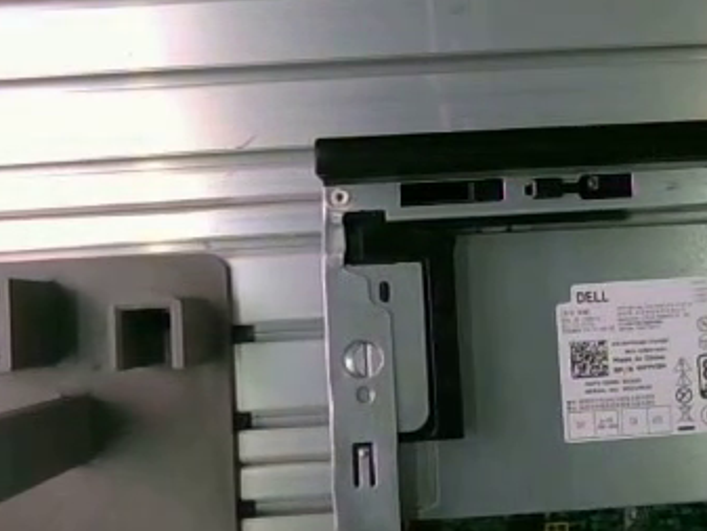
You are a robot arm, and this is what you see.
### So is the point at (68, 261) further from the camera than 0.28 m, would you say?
yes

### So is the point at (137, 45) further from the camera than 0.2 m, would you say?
yes

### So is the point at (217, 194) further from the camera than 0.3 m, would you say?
yes

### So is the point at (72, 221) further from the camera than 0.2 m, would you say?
yes

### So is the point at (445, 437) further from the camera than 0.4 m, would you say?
no

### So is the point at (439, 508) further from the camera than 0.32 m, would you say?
no

